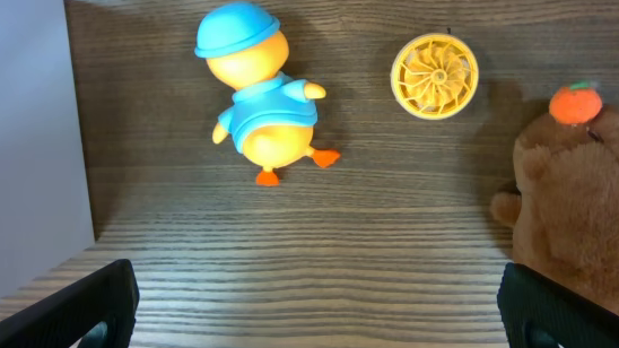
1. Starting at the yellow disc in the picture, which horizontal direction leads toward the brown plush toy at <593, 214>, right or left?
right
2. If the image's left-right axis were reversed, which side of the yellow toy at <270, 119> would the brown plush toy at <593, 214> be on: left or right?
left
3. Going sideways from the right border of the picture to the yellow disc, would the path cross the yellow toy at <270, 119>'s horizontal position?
no
